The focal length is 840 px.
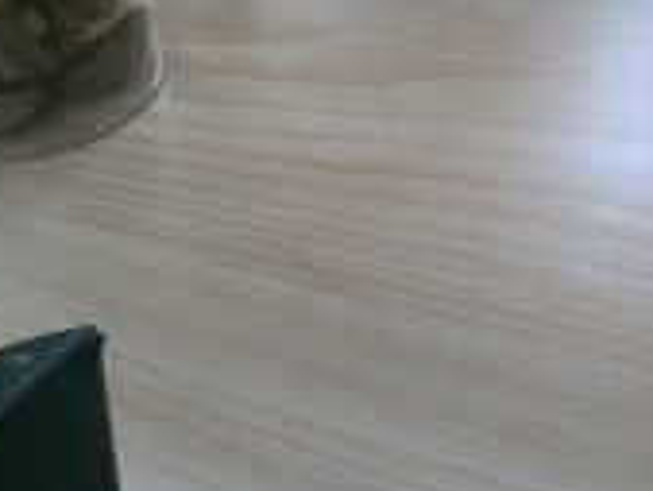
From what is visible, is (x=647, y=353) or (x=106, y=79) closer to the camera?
(x=647, y=353)

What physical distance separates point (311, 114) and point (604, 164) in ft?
0.219

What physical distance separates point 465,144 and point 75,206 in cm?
8.2

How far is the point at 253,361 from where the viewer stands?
5.78 inches

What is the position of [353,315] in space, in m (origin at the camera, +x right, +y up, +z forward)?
(0.005, -0.013, 0.153)

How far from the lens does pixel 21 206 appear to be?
17.4 cm

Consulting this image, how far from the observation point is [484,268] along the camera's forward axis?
0.524 ft

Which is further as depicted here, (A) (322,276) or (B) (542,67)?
(B) (542,67)

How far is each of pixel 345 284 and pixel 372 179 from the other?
0.029 meters

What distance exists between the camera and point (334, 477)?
0.130 metres

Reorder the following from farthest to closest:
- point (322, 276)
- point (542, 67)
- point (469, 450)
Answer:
point (542, 67) > point (322, 276) > point (469, 450)

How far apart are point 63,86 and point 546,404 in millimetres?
114

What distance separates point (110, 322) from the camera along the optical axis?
154 mm

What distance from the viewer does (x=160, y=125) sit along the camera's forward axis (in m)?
0.192

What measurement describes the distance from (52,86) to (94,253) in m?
0.037

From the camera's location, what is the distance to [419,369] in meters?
0.144

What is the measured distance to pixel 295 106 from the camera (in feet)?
0.642

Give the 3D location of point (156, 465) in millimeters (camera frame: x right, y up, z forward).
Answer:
(-26, -34, 133)

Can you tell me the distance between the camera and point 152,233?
0.553 feet

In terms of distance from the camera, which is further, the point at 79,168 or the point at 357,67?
the point at 357,67

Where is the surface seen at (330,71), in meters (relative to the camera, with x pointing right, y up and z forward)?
(0.002, 0.041, 0.205)

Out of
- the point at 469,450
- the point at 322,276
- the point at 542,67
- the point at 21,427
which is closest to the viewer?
the point at 21,427

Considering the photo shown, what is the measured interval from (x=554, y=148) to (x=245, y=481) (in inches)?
3.99
